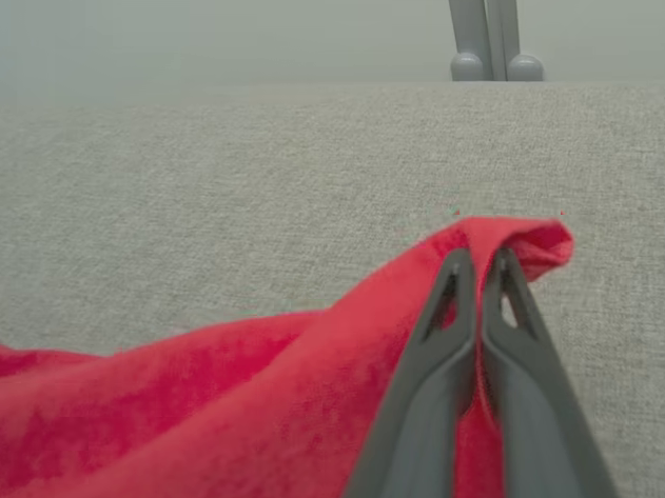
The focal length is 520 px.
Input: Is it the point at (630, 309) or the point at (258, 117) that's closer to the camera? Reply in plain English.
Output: The point at (630, 309) is closest.
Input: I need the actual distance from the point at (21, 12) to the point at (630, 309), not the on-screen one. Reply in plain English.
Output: 94.1 centimeters
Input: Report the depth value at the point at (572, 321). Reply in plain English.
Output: That's 15.1 centimeters.
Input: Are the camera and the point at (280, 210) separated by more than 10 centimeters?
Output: Yes.
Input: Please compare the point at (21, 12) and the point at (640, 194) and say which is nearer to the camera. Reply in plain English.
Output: The nearer one is the point at (640, 194).
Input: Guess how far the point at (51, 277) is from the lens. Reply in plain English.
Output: The point at (51, 277) sits about 25.0 centimeters away.
